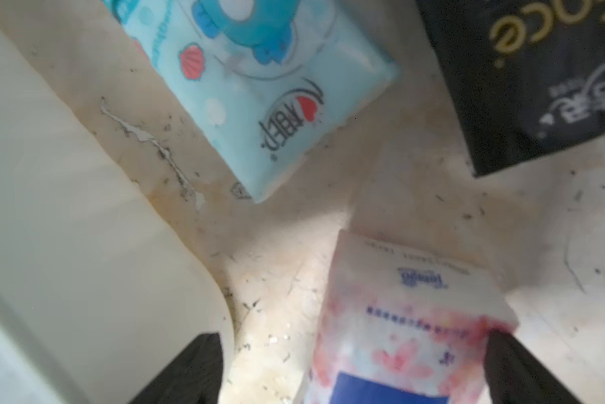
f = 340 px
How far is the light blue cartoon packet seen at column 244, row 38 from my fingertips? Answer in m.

Around 0.083 metres, I'd say.

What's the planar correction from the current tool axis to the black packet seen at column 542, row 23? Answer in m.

Move the gripper 0.042 metres right and 0.080 metres up.

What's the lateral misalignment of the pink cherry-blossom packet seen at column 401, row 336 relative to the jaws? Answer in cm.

Just about 1.4 centimetres right.

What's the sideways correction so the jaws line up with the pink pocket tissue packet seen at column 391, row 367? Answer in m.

0.012 metres right, more or less.

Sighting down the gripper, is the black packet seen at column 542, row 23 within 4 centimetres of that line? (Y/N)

N

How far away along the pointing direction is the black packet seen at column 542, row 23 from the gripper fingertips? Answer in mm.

About 13 millimetres.

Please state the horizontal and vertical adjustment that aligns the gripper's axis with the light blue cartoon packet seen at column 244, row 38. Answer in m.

You'd move 0.024 metres left and 0.076 metres up.

